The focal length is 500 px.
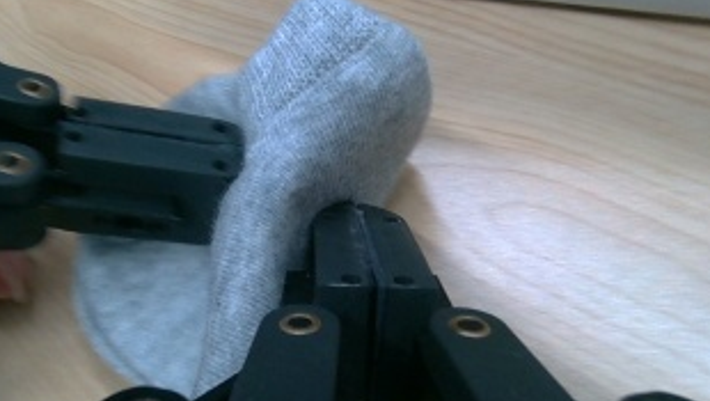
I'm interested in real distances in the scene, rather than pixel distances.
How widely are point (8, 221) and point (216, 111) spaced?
0.05 metres

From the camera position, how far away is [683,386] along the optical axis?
9.1 cm

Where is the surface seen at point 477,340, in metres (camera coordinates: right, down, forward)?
(0.016, 0.019, 0.066)

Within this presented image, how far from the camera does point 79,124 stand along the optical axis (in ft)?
0.29

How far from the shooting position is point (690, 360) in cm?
9.3

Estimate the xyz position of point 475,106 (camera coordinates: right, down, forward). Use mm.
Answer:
(30, -24, 132)

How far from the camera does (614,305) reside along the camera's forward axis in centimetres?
10.0

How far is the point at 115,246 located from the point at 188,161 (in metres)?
0.05

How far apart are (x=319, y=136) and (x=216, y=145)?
2.2cm

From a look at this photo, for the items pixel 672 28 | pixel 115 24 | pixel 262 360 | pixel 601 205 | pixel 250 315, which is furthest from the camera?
pixel 115 24

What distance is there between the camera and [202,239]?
0.10 m

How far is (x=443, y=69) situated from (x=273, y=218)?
0.08m

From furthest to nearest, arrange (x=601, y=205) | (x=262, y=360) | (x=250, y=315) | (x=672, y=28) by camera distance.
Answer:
(x=672, y=28) → (x=601, y=205) → (x=250, y=315) → (x=262, y=360)

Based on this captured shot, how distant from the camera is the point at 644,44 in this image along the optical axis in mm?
131

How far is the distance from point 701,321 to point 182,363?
97mm

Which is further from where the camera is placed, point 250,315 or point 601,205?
point 601,205

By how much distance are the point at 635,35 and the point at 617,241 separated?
0.06 metres

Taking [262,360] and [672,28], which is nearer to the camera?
[262,360]

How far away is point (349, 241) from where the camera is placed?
84 millimetres

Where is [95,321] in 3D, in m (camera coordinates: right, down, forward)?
(-0.062, 0.029, 0.111)

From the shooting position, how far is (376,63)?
78 mm

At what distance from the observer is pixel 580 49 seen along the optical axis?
134 mm

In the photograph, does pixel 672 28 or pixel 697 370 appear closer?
pixel 697 370
